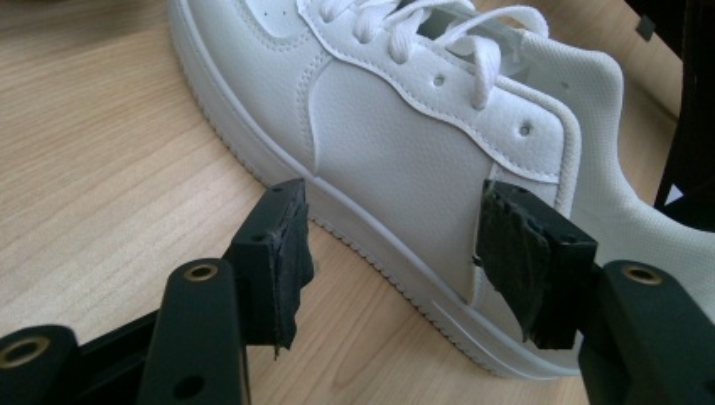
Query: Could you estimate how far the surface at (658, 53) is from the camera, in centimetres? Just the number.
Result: 42
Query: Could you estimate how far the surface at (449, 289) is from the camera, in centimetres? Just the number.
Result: 15
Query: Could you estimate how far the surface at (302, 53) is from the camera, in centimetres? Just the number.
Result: 14
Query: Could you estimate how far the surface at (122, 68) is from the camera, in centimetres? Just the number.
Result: 17
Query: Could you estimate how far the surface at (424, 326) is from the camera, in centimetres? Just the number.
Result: 18
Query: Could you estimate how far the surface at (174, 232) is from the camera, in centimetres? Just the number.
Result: 15
